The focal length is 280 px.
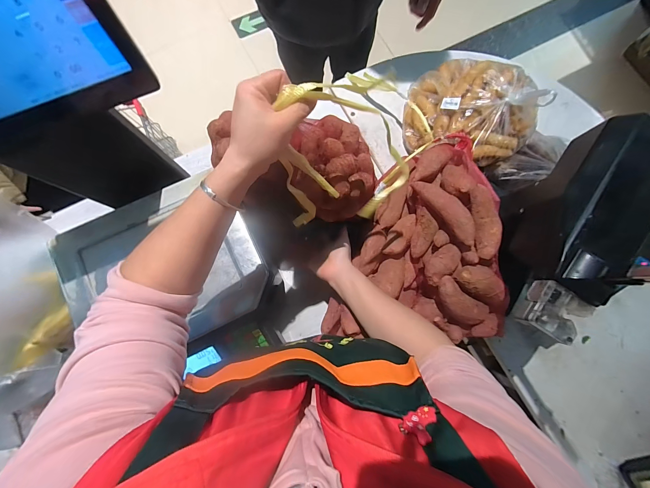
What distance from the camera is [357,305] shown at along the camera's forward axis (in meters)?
0.486

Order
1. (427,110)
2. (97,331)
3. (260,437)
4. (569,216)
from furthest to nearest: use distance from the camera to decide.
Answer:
1. (427,110)
2. (569,216)
3. (97,331)
4. (260,437)

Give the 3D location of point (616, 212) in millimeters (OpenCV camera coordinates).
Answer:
(349, -38, 339)

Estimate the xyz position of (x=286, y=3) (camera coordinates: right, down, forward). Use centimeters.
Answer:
(-9.4, -58.8, 69.2)

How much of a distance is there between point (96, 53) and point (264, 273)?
36.8cm

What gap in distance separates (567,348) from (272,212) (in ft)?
2.404

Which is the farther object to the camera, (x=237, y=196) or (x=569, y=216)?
(x=569, y=216)

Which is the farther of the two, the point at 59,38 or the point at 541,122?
the point at 541,122

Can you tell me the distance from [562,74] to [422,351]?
6.871 feet

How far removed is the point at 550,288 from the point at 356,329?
0.296 metres

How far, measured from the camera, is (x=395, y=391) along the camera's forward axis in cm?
27.9

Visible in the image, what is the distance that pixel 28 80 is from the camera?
28.2 cm

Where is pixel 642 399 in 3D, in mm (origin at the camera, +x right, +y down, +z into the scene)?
(672, 329, 598)

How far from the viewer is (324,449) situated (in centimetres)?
21.3

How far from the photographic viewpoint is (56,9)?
0.835 ft

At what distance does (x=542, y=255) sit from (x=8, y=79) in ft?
2.068

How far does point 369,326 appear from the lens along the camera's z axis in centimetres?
46.1

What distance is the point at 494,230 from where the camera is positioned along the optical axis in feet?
1.553

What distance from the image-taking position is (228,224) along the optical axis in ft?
1.149

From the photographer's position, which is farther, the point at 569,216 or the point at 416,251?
the point at 416,251

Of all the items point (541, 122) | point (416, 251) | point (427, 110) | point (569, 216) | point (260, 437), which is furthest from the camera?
point (541, 122)

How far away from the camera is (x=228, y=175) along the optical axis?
306 mm

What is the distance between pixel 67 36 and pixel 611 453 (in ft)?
3.514
